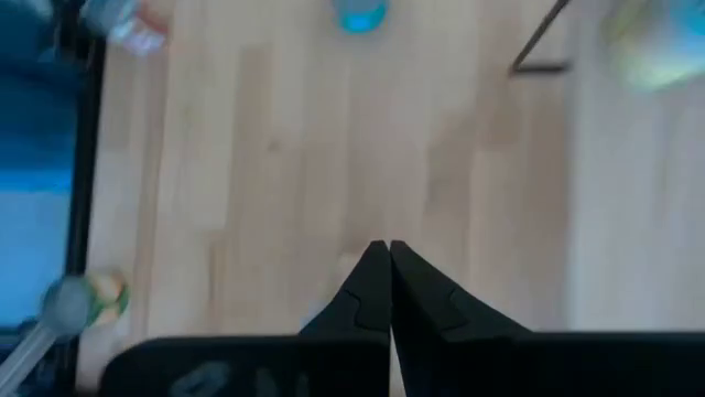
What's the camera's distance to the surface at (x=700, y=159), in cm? It's 36.0 cm away.
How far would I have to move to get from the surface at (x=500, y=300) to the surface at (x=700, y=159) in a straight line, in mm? Roughly 246 mm.
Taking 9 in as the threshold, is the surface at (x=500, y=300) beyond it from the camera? Yes.
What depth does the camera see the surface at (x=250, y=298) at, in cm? Estimated at 42.3 cm.
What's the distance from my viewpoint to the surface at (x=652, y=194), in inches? About 14.4 in from the camera.
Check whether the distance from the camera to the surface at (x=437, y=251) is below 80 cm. Yes.
